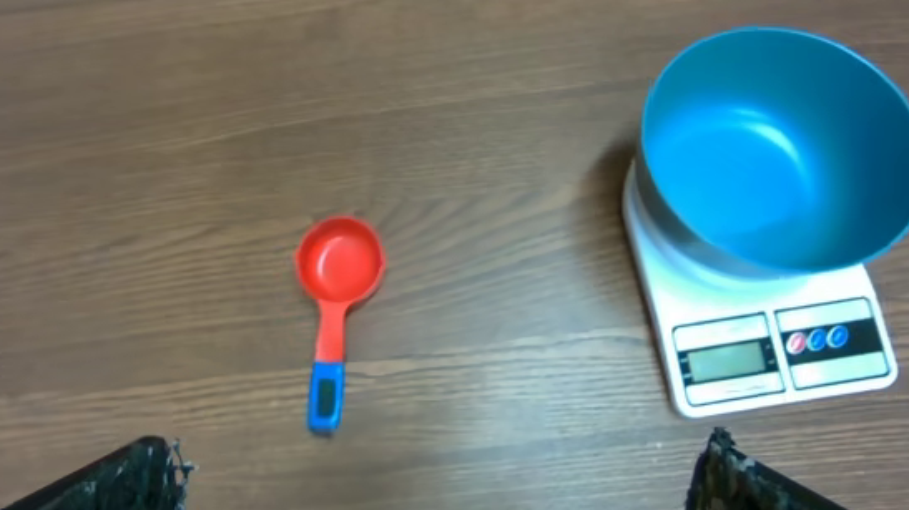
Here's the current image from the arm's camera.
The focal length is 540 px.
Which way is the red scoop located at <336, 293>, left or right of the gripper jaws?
Left
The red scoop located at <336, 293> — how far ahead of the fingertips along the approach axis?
27.8 cm
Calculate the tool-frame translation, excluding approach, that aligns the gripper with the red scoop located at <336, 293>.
7.6 cm to the left, 11.2 cm down
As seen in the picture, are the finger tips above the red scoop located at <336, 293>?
No
